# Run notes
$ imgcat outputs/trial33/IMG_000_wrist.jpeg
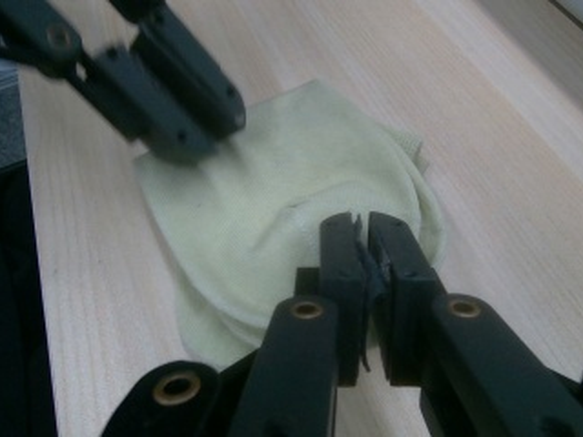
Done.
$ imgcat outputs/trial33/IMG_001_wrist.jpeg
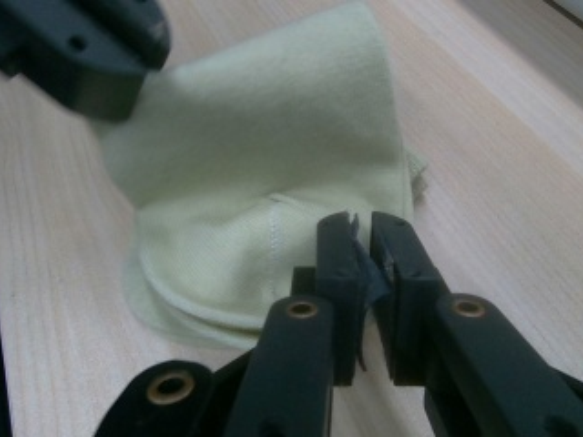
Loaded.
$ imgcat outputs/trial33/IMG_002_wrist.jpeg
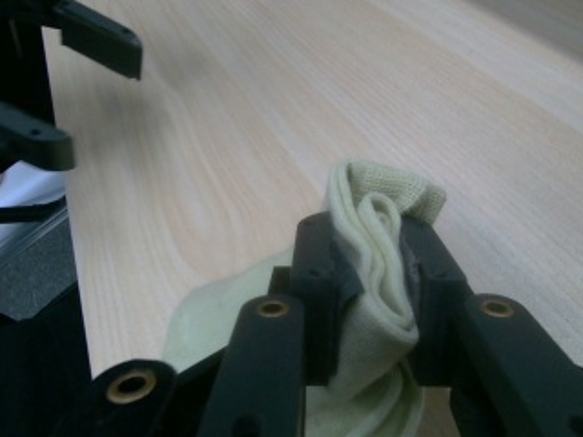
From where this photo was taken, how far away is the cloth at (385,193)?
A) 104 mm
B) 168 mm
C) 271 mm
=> A)
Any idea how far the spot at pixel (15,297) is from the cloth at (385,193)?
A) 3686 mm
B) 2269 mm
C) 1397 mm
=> C)
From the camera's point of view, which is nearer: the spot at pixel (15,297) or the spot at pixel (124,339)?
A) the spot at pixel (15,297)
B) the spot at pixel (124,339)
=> B)
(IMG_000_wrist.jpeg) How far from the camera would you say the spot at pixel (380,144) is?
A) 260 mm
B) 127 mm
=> B)
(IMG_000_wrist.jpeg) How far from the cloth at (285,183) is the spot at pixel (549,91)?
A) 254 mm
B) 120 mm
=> B)
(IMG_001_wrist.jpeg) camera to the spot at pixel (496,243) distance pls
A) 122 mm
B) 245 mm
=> A)
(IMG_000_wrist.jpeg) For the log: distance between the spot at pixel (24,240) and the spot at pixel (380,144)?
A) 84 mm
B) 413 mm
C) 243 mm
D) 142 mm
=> C)
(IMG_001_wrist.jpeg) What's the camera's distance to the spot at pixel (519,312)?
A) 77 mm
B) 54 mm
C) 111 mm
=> C)
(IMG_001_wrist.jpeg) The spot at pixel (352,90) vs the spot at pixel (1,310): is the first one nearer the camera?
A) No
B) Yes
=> B)
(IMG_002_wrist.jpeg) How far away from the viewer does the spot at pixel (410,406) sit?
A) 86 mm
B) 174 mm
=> A)
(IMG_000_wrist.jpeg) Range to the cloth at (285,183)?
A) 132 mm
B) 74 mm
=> A)
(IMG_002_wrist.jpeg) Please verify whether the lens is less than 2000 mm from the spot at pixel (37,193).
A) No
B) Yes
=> B)
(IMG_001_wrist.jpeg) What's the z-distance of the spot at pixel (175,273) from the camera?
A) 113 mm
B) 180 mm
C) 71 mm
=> A)
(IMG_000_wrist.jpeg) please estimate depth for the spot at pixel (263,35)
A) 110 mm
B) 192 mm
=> B)
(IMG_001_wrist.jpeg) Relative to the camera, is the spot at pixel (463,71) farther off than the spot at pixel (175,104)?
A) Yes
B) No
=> A)
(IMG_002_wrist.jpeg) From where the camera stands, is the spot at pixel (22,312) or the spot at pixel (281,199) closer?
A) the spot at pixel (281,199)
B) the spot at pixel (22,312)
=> A)
